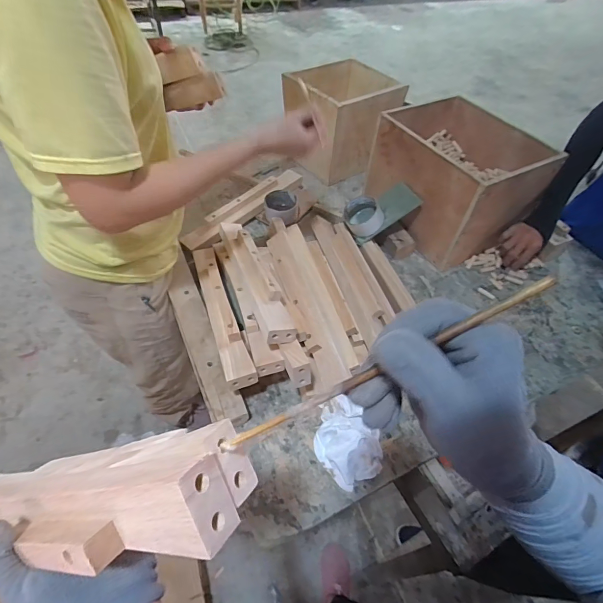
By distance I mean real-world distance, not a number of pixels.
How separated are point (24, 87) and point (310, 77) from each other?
79.8 centimetres

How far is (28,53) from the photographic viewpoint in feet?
1.21

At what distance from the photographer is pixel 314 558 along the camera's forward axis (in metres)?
1.20

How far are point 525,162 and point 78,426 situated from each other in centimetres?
163.8

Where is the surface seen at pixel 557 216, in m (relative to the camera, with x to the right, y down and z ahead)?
(0.570, -0.189, 0.826)

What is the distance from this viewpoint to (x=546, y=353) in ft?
2.53

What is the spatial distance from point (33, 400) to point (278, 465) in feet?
4.40

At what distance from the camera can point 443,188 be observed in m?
0.79

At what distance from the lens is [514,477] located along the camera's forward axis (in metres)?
0.20

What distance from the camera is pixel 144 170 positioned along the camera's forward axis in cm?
50.6

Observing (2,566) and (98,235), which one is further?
(98,235)

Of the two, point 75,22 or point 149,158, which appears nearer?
point 75,22

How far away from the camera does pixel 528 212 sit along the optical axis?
2.848 ft

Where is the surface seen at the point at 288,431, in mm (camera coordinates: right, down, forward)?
(-22, 217, 621)

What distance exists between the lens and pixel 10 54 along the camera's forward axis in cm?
36.8

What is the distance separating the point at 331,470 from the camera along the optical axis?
58.1 cm

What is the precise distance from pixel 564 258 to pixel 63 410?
172.2 cm

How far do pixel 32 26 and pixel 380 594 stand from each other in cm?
149.5

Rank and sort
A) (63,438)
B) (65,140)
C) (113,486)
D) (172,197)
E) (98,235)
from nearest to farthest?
(113,486) → (65,140) → (172,197) → (98,235) → (63,438)

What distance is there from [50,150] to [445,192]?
2.276 ft

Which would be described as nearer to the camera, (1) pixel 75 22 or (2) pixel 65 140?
(1) pixel 75 22

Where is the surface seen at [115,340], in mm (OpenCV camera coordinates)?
(-394, 84, 786)

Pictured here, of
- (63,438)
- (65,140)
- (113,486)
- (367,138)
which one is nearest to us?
(113,486)
